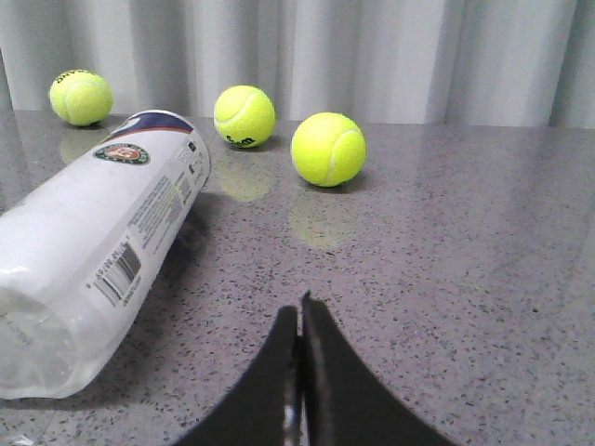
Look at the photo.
Question: Should the hand be moved left or right to match up with the can near <98, 246>?
Answer: Left.

Question: In this picture, how far from the camera is the can near <98, 246>?
Answer: 0.194 m.

